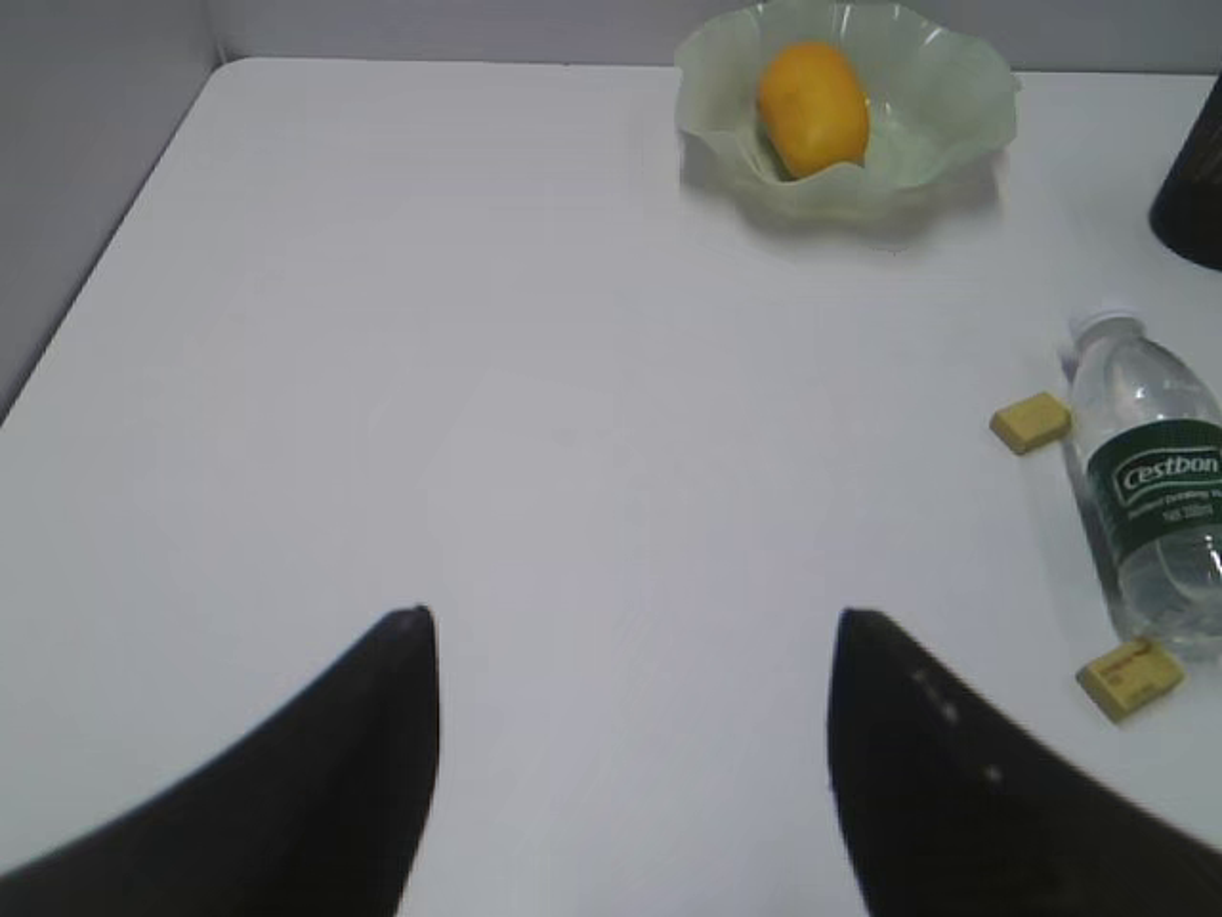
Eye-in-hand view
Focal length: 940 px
Between the yellow mango and the bottle @ (1148, 419), which has the smaller pixel column number, counting from the image's left edge: the yellow mango or the bottle @ (1148, 419)?
Answer:
the yellow mango
As a diptych made by cutting this image in two, which panel shows the bottle @ (1148, 419), left or right?
Answer:
right
Which side of the frame should the arm head for if it wants to touch the yellow mango: right or left?
Answer:
right
